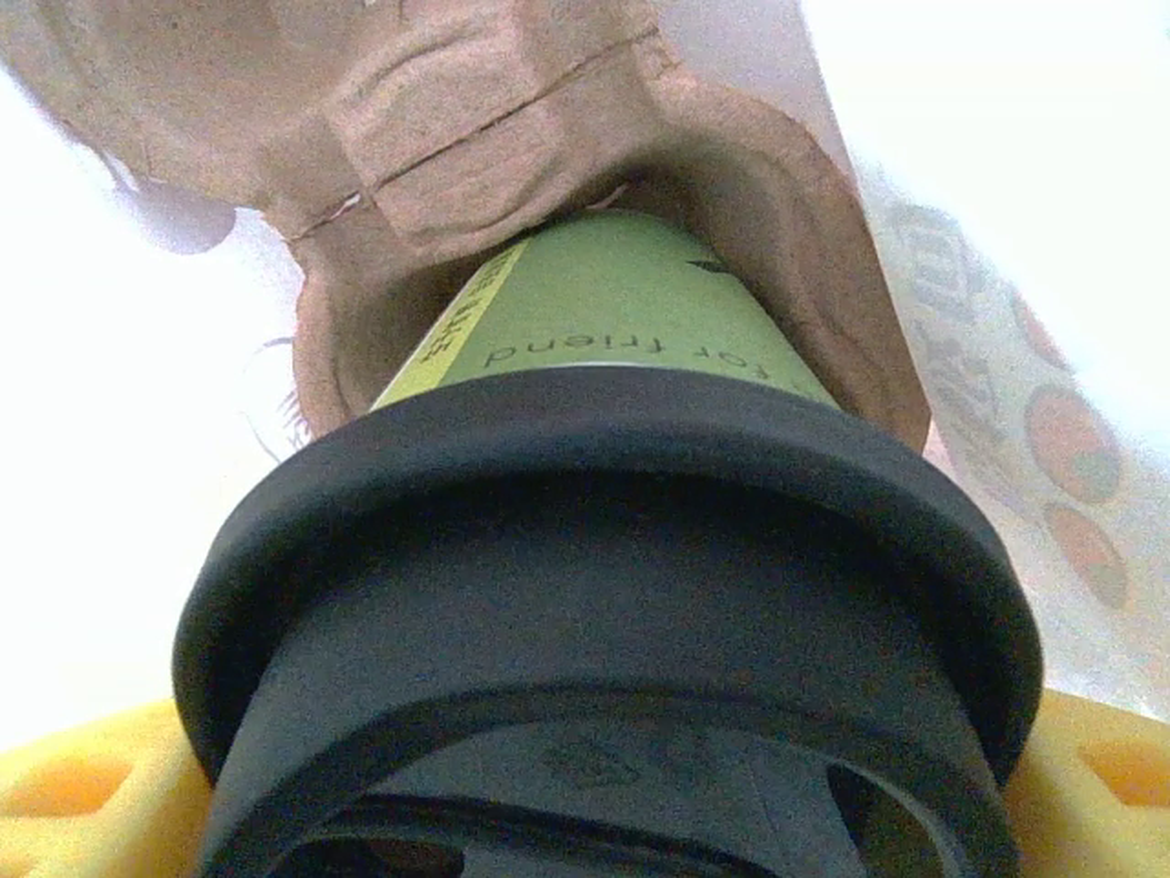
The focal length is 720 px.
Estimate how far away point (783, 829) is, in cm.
7.2
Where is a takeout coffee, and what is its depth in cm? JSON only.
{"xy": [604, 330], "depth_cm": 8.1}
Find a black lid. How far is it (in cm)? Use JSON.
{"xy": [604, 531], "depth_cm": 6.0}
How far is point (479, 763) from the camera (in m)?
0.067
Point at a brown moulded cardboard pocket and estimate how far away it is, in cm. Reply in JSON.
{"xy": [476, 110], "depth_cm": 12.4}
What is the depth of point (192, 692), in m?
0.070
